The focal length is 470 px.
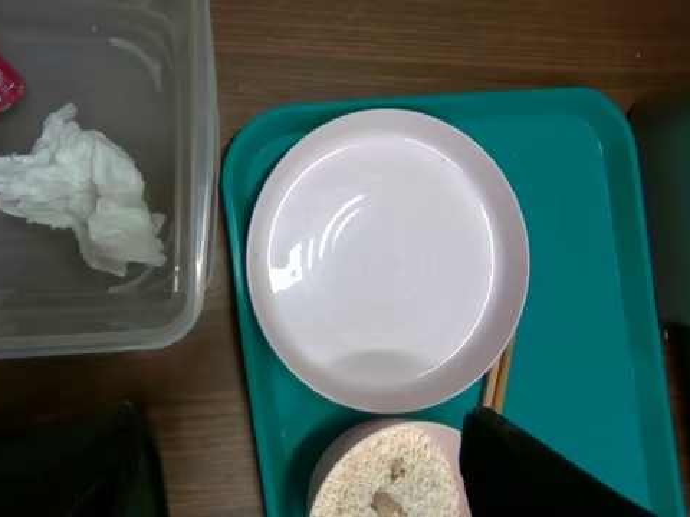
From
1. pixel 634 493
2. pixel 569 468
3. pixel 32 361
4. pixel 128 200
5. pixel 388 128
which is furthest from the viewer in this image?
pixel 634 493

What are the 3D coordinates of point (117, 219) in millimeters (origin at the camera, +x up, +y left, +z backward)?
(19, 108, -212)

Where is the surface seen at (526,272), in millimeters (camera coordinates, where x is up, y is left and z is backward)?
(-9, -119, -319)

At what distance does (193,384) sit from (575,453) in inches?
11.01

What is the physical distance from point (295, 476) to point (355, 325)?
0.101 metres

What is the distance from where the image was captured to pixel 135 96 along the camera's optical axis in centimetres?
26.4

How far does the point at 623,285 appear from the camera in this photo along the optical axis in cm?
37.1

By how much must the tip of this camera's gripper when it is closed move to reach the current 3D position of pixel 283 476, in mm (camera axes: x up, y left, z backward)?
(-100, 28, -189)

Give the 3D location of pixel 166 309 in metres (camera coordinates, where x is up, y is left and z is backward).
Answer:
(-0.029, 0.103, -0.262)

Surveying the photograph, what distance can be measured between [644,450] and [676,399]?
0.161 ft

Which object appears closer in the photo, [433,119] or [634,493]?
[433,119]

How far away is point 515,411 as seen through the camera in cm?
33.9

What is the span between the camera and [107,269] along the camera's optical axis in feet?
0.752

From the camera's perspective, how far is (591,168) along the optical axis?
367mm

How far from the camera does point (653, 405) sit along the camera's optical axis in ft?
1.204

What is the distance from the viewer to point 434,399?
0.973ft

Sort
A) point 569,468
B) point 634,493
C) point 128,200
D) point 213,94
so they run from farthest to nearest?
1. point 634,493
2. point 128,200
3. point 213,94
4. point 569,468

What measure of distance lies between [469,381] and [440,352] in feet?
0.082

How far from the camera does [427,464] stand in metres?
0.297

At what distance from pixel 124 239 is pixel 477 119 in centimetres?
24.8

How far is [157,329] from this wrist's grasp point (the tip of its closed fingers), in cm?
10.0

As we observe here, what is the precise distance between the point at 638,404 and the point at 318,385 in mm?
261

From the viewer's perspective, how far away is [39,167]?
0.696ft

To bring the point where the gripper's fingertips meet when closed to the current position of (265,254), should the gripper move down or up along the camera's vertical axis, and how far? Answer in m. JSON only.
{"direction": "up", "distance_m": 0.036}

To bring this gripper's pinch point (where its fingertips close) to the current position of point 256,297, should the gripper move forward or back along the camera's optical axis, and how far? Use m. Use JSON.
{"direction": "forward", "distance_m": 0.172}

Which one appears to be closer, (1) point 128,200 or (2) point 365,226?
(1) point 128,200

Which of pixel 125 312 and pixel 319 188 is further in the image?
pixel 319 188
